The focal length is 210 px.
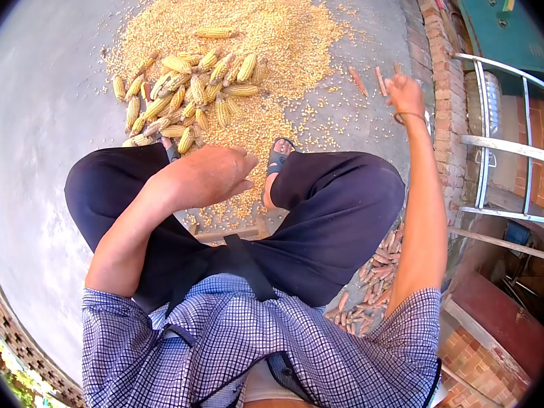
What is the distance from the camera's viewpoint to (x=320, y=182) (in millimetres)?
384

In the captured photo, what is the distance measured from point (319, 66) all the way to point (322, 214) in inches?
23.64

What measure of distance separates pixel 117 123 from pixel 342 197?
76.7 cm

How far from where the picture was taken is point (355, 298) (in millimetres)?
1010

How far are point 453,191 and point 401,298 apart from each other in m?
0.969

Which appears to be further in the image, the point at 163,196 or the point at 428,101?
the point at 428,101

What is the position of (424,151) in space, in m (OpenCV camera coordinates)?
(0.248, -0.084, 0.267)

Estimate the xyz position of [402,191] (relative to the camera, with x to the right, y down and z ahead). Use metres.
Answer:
(0.210, -0.019, 0.290)

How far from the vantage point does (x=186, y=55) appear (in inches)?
19.89

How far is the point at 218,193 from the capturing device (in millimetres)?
234

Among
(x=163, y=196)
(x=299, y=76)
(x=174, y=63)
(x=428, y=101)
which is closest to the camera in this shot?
(x=163, y=196)

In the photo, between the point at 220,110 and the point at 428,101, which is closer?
the point at 220,110

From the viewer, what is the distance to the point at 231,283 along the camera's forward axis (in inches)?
13.05

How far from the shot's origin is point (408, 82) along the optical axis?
282 mm

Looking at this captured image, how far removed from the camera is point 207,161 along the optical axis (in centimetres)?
23.1

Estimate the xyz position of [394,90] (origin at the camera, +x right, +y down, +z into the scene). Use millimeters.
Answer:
(231, -212, 302)

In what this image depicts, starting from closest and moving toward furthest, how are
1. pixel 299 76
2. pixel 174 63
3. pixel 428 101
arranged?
1. pixel 174 63
2. pixel 299 76
3. pixel 428 101

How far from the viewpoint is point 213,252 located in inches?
15.72

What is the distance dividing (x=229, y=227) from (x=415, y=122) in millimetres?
672

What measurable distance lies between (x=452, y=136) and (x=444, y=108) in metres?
0.153

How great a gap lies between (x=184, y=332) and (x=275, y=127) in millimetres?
647

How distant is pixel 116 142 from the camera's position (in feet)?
1.894
